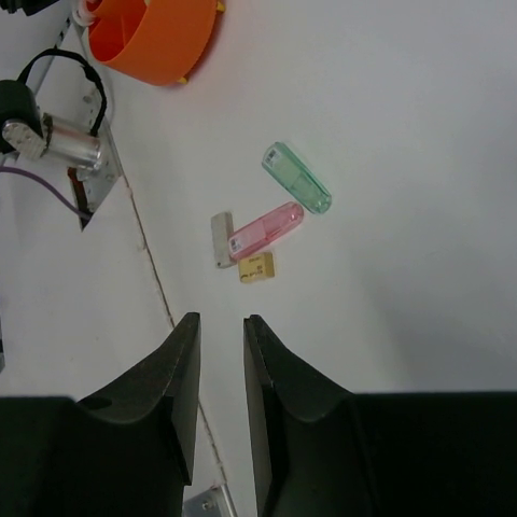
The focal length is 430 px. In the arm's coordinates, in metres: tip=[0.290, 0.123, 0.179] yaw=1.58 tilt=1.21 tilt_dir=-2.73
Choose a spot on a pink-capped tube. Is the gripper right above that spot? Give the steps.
Pink-capped tube: pixel (255, 236)
Where the gripper would land: (433, 330)
Gap right in the picture ≈ -0.145 m
Gap up in the picture ≈ 0.088 m
Picture right, in the arm's axes = (cos(yaw), sin(yaw)) = (cos(1.58), sin(1.58)) = (-0.009, 1.000)
Picture up, in the arm's axes = (-sin(yaw), cos(yaw)) = (-1.000, -0.009)
Move = gap right × picture right + gap up × picture up = -0.145 × (-0.009, 1.000) + 0.088 × (-1.000, -0.009) = (-0.087, -0.146) m
Goal = tip + move = (0.290, 0.123) + (-0.087, -0.146) = (0.203, -0.023) m
Distance to move = √((-0.087)² + (-0.146)²) = 0.170 m
Lined up (within 0.02 m)? 0.170 ≥ 0.02, so no
